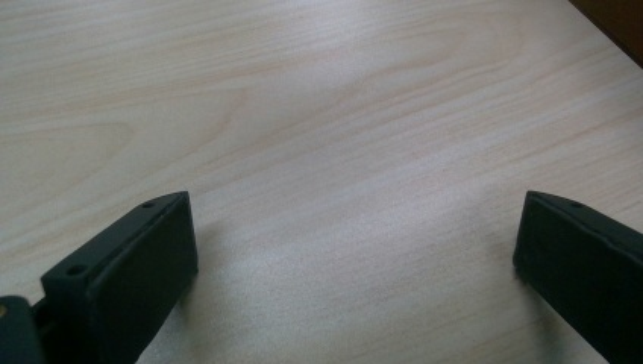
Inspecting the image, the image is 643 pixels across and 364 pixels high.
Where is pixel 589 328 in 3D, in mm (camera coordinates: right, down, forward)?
(55, 30, 68)

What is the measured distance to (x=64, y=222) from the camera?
105 millimetres

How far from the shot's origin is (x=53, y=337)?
50 millimetres

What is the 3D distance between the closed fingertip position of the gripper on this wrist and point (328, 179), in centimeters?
1.1

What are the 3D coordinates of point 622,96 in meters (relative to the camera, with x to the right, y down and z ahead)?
(0.122, -0.035, 0.132)

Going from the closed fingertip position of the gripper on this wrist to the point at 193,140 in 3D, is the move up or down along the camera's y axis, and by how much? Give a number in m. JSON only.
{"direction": "up", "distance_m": 0.023}

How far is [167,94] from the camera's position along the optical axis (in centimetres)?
12.9

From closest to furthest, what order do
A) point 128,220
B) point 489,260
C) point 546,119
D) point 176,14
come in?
point 128,220 < point 489,260 < point 546,119 < point 176,14

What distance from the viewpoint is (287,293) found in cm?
9.7

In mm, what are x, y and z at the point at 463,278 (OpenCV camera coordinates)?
(43, 29, 100)

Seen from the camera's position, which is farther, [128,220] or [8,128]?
[8,128]

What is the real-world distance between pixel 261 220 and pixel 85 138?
0.242ft

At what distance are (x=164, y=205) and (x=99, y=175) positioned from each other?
58 millimetres

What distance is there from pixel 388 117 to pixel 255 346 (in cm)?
9.0

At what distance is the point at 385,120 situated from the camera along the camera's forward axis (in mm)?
125

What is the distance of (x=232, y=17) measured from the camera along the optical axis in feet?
0.489

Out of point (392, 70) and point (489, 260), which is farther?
point (392, 70)

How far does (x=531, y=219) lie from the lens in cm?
8.2

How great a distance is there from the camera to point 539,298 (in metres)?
0.097

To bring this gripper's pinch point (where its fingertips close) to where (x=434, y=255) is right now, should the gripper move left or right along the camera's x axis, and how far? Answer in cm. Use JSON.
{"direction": "right", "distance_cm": 2.6}

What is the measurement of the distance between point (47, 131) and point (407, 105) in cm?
13.5

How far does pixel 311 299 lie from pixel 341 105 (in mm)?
72

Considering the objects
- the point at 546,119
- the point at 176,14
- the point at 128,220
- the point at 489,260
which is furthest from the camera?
the point at 176,14

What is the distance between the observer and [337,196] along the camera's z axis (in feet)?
0.364

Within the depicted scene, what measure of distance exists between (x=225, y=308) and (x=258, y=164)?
0.048m

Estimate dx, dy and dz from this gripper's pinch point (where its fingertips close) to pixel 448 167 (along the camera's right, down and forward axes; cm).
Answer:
(3.5, -1.3, 0.3)

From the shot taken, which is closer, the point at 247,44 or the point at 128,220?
the point at 128,220
